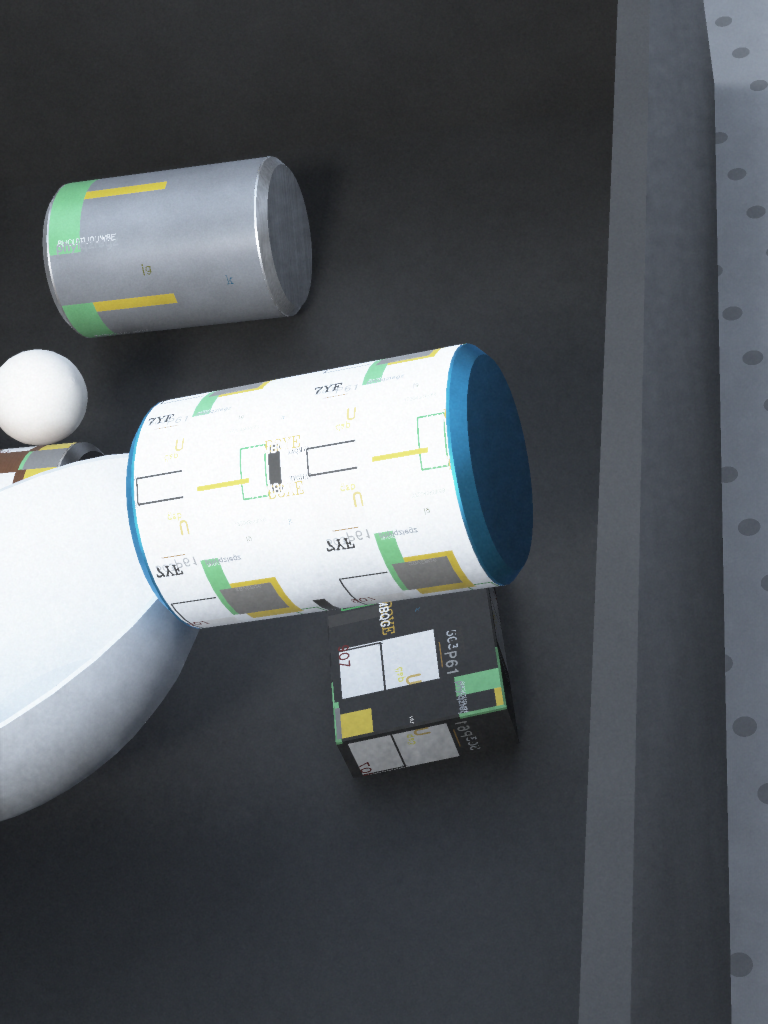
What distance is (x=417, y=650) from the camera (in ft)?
2.17

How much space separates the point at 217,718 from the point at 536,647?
129mm

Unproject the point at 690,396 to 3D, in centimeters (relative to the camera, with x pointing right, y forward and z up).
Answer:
(10.4, 60.0, 3.9)

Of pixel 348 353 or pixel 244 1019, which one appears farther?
pixel 348 353

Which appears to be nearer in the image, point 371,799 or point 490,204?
point 371,799

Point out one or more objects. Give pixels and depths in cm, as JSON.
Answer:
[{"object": "ball", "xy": [41, 397], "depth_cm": 71.2}]

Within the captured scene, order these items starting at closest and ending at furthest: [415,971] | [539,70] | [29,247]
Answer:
[415,971], [539,70], [29,247]

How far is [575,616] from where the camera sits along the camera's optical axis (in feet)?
2.25

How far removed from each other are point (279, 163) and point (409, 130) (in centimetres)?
11.7

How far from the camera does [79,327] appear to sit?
0.83m

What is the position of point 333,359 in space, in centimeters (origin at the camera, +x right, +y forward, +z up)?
(-2.3, 81.4, 7.0)

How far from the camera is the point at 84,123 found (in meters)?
0.93

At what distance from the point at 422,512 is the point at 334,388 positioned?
49 mm

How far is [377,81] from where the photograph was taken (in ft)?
2.90

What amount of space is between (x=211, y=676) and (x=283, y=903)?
0.11 metres

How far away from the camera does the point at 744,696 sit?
649 mm

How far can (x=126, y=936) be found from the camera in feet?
2.12

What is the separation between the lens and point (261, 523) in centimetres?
51.9
